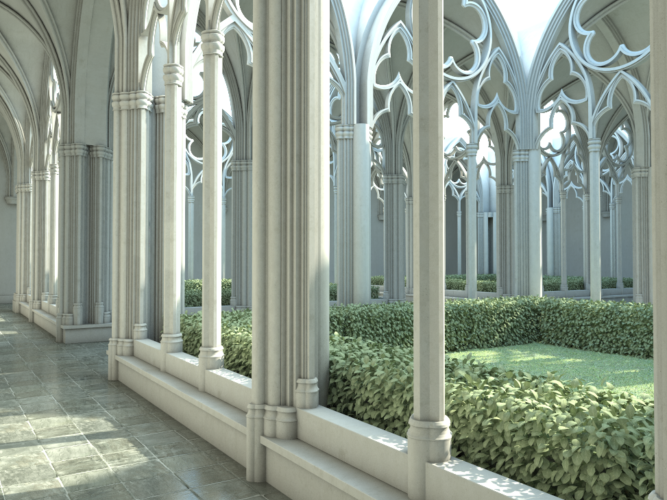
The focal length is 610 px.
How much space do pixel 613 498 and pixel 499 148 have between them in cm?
1761

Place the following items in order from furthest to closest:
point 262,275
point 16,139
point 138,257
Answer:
1. point 16,139
2. point 138,257
3. point 262,275

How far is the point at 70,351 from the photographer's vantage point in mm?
11198

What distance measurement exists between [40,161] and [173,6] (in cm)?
1088

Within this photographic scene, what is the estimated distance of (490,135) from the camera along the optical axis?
19.9 m

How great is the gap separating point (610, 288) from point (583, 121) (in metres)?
6.55

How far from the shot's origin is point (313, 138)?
4.64m

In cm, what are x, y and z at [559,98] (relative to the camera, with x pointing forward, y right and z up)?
(1258, 466, 312)

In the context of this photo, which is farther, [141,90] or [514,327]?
[514,327]

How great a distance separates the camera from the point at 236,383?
5522 millimetres

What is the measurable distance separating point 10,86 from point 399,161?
12.0 metres

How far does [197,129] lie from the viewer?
26488mm

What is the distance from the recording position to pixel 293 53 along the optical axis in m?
4.68

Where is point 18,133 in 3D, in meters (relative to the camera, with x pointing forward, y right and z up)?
(19.11, -9.97, 3.70)

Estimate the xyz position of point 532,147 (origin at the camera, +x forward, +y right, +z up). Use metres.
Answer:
(13.10, 4.29, 2.21)

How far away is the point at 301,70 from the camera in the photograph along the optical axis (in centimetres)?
466

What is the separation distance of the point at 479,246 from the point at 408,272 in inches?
350

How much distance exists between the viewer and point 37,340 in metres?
12.7

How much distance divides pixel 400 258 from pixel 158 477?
12.7 m

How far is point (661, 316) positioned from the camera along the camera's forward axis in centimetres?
229

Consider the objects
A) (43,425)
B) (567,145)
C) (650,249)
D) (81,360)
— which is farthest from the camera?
(567,145)

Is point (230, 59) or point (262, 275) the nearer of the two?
point (262, 275)

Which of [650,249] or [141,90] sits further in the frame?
[650,249]
